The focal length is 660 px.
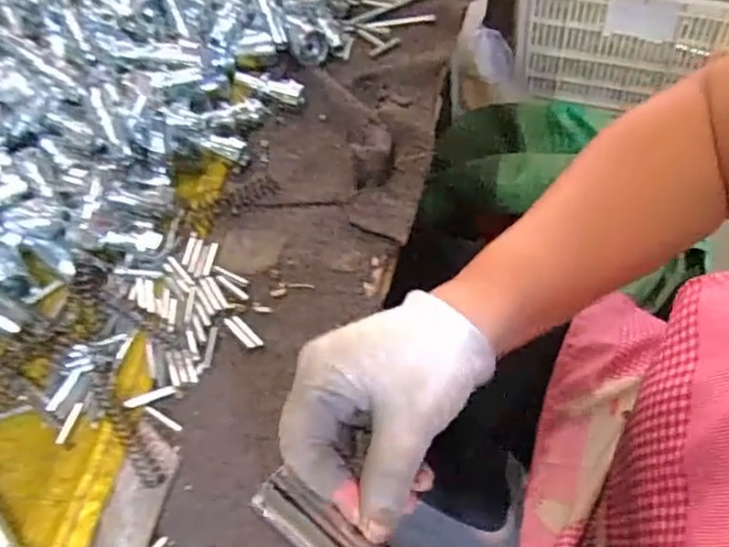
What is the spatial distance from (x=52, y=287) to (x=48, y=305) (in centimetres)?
1.2

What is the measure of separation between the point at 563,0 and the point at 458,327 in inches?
41.77

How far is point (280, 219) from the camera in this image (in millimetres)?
479

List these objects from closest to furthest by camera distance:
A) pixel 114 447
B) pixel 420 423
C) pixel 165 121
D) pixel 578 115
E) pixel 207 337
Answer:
pixel 420 423 < pixel 114 447 < pixel 207 337 < pixel 165 121 < pixel 578 115

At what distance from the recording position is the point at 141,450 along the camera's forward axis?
0.385 meters

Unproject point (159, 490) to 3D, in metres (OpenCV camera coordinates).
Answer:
(-0.111, 0.122, 0.370)

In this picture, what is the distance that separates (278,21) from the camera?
552 mm

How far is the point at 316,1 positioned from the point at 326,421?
1.309ft

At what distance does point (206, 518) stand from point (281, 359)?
10.1 centimetres

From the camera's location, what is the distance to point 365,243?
452mm

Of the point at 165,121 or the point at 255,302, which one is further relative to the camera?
the point at 165,121

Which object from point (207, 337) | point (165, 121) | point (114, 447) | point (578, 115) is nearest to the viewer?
point (114, 447)

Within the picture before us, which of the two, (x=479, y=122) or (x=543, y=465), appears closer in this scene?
(x=543, y=465)

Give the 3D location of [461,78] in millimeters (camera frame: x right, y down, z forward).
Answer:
(174, -329, 1164)

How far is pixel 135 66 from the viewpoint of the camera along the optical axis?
514 mm

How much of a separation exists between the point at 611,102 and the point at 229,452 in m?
1.158

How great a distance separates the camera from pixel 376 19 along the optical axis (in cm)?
59.4

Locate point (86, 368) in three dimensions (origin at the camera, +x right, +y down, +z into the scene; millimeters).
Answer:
(-165, 60, 423)

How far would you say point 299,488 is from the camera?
0.285 m

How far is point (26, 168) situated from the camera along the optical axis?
0.464m

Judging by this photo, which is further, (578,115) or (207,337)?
(578,115)

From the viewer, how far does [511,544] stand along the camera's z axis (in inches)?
33.54

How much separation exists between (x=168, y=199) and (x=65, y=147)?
7.2cm
